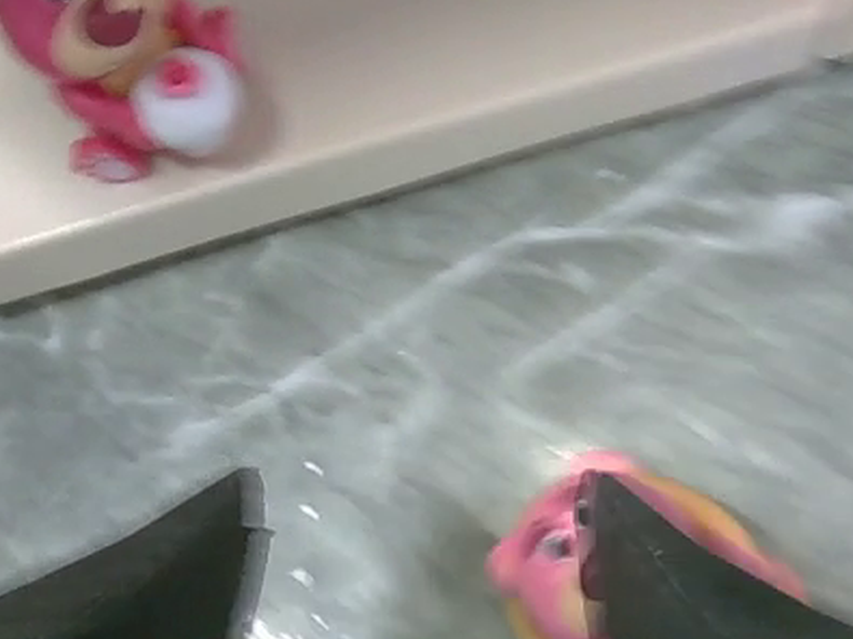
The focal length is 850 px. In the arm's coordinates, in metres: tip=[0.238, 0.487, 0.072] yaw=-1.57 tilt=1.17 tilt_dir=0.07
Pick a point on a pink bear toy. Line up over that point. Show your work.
Pink bear toy: pixel (534, 564)
Going straight down, the gripper lands at: (461, 529)
Gap right in the picture: about 0.018 m
Gap up in the picture: about -0.010 m
Picture right, in the arm's axes = (cos(yaw), sin(yaw)) = (cos(-1.57), sin(-1.57)) = (0.001, -1.000)
Picture up, in the arm's axes = (-sin(yaw), cos(yaw)) = (1.000, 0.001)
Move = gap right * picture right + gap up * picture up = 0.018 * (0.001, -1.000) + (-0.010) * (1.000, 0.001) = (-0.010, -0.018) m
New position = tip + move = (0.238, 0.487) + (-0.010, -0.018) = (0.228, 0.469) m
Distance to move = sqrt((-0.010)^2 + (-0.018)^2) = 0.021 m
Lined up already (within 0.02 m)? 0.021 >= 0.02, so no
